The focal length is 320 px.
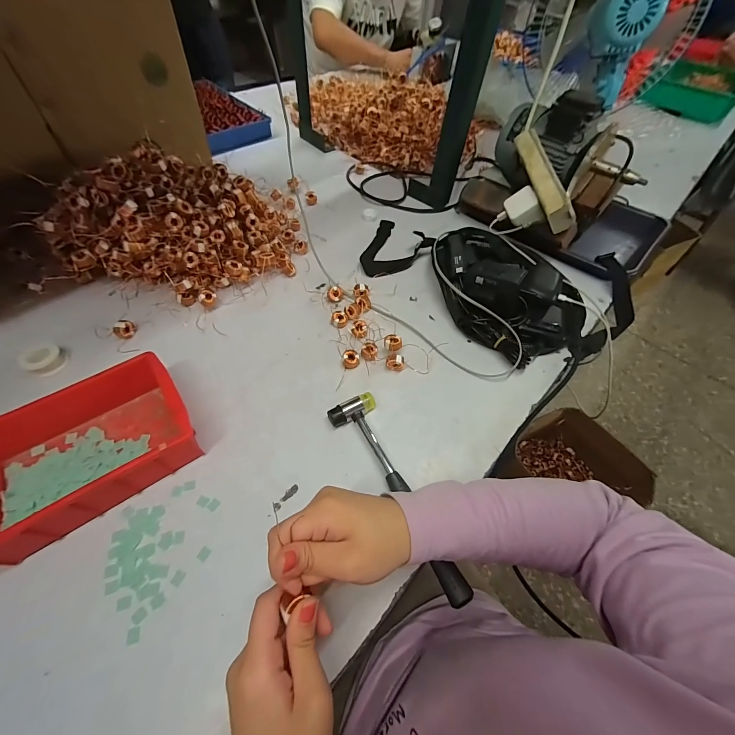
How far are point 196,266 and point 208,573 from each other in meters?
0.406

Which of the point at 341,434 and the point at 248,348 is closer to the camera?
the point at 341,434

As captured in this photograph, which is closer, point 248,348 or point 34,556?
point 34,556

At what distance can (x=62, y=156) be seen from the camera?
0.535 metres

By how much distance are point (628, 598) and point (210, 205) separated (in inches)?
27.11

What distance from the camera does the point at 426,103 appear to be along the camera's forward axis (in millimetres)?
880

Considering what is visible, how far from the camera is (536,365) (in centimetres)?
47.2

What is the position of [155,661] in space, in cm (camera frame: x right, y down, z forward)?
(-18.3, 25.5, 27.5)

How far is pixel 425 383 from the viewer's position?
0.449 m

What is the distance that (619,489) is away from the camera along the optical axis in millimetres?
899

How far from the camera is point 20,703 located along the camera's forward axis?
25.0cm

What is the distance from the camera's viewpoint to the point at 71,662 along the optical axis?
0.879 feet

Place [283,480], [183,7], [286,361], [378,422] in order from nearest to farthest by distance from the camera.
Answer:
[283,480], [378,422], [286,361], [183,7]

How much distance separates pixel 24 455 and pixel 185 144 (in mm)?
619

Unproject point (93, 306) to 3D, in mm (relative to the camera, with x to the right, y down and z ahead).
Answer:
(-412, -92, 478)

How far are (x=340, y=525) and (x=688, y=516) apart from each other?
4.529 ft

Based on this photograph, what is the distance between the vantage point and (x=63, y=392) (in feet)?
1.142

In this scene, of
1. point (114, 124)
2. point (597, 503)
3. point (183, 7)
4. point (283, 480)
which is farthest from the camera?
point (183, 7)

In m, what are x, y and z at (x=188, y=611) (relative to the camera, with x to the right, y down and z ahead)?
(-0.166, 0.226, 0.294)

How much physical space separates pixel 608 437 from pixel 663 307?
116.0cm

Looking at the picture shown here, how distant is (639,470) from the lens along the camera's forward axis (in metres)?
0.826

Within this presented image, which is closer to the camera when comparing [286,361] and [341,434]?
[341,434]

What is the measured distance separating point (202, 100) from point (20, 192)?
0.512 m
